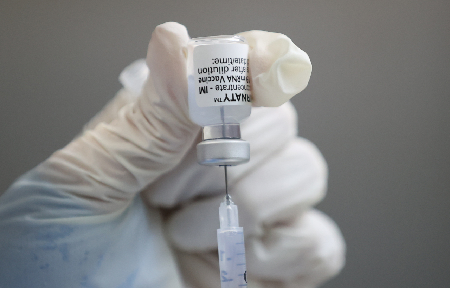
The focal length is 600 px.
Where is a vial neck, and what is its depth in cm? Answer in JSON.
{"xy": [221, 131], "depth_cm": 16.5}
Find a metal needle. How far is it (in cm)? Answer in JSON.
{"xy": [226, 186], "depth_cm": 16.8}
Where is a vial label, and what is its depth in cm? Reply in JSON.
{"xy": [222, 75], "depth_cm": 15.9}
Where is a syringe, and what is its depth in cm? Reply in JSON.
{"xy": [231, 244], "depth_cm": 16.2}
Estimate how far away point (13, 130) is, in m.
0.251
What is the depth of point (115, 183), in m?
0.188
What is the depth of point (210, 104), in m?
0.160
